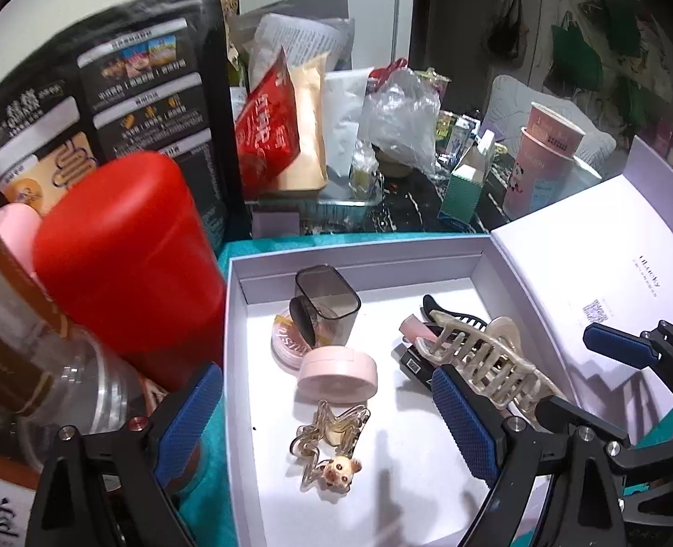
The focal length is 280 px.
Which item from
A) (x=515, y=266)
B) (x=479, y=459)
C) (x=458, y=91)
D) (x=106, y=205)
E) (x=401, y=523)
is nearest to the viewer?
(x=479, y=459)

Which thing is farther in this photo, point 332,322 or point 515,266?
point 515,266

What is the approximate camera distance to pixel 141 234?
0.098 m

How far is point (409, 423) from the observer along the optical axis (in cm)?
17.5

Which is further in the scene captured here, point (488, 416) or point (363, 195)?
point (363, 195)

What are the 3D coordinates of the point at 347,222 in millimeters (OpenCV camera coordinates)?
(12, -55, 301)

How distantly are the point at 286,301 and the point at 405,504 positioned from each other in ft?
0.607

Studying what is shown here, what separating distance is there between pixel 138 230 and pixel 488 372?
199 millimetres

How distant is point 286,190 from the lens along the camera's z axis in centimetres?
24.8

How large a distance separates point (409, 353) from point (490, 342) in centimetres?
6.4

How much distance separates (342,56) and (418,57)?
3389mm

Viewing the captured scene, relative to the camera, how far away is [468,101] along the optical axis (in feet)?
6.978

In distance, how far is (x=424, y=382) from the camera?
19.0 cm

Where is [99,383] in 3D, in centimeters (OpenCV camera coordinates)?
(-9.7, 4.4, 7.9)

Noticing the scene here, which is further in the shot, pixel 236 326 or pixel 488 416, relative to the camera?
pixel 236 326

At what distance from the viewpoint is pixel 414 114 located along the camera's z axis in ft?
0.877

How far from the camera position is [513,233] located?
0.706ft

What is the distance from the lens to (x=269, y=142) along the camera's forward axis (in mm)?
227

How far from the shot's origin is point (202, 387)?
0.089m

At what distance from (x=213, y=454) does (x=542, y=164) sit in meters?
0.462

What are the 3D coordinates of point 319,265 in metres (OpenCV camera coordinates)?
(-0.011, -0.005, 0.194)

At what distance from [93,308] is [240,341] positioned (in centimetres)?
10.7

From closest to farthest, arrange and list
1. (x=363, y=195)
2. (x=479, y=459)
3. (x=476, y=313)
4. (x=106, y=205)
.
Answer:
(x=479, y=459) < (x=106, y=205) < (x=476, y=313) < (x=363, y=195)
